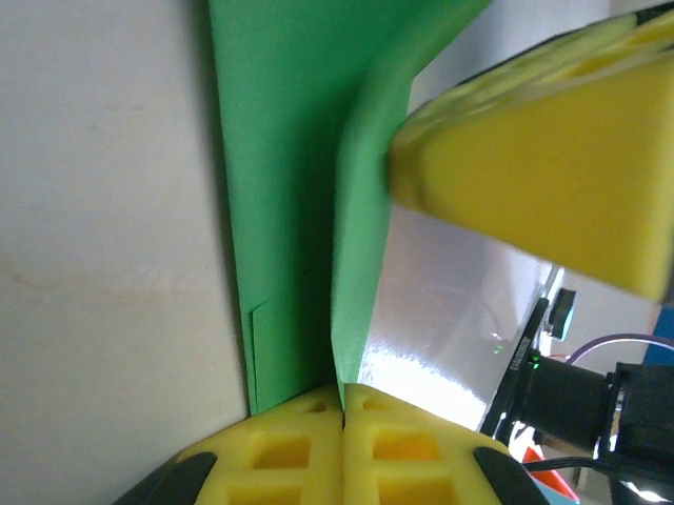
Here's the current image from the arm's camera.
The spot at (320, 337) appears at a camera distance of 8.8 centimeters.
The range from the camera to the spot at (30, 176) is 4.1 centimeters.
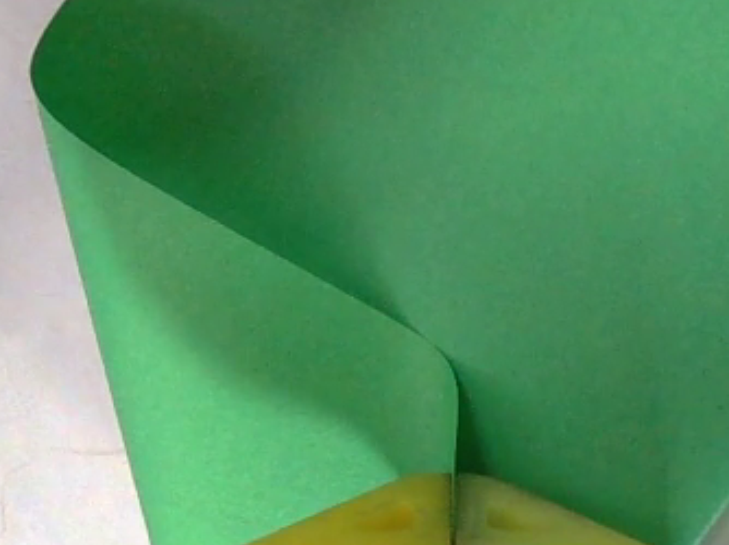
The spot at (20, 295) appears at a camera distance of 14.6 centimeters.
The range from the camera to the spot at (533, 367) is 8.9 centimeters.
